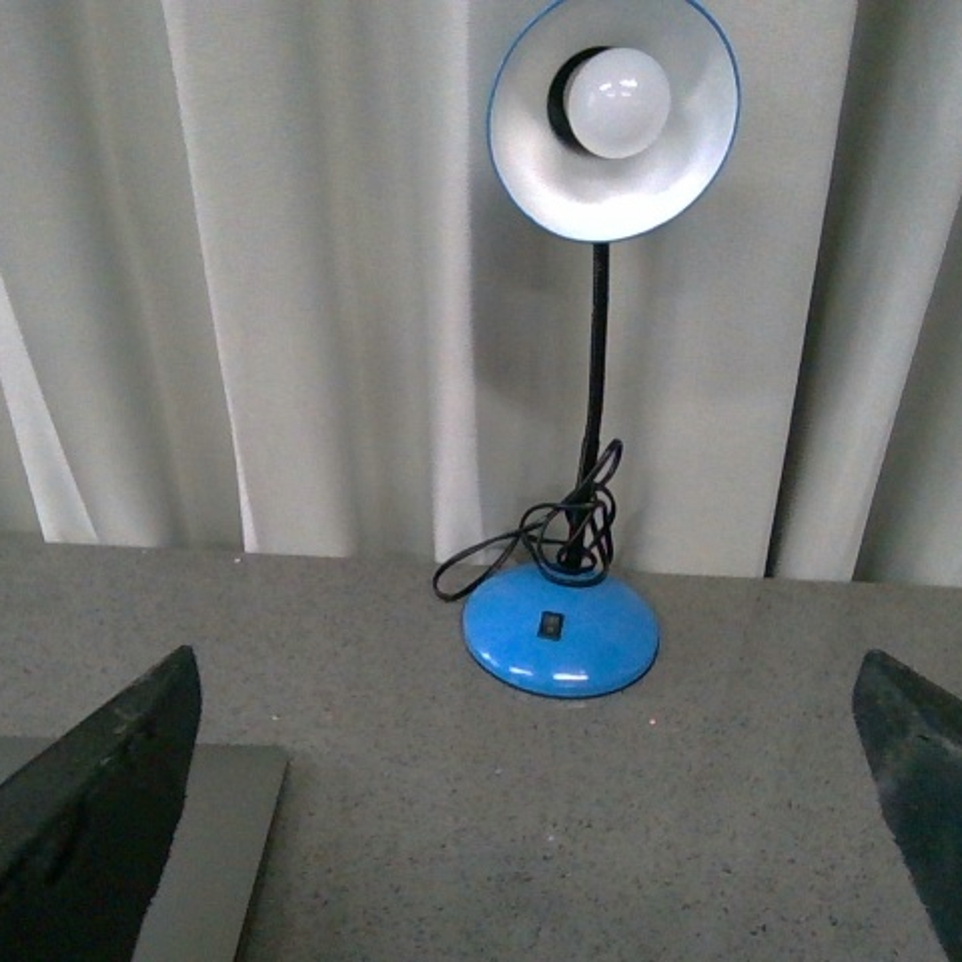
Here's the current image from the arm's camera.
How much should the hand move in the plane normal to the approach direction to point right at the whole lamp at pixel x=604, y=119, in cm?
right: 6.4; up: 3.4

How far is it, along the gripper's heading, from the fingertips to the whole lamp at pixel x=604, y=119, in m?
0.331

